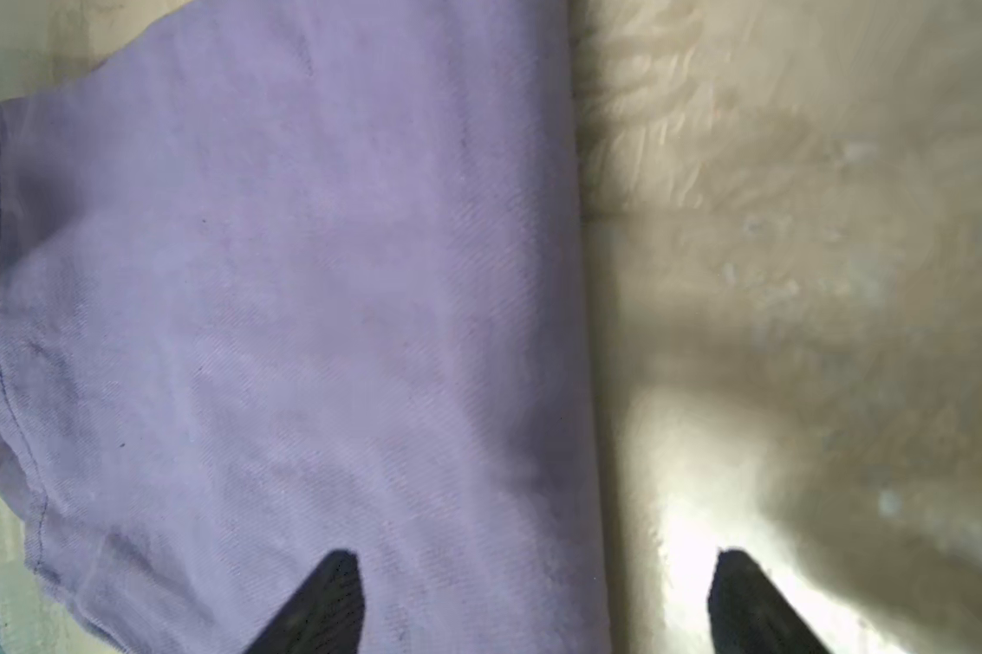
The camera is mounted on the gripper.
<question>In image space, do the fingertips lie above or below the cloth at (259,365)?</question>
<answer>Below.</answer>
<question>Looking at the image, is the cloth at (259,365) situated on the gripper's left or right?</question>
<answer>Left.</answer>
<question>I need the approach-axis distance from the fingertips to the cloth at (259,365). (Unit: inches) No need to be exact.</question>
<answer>3 inches.</answer>
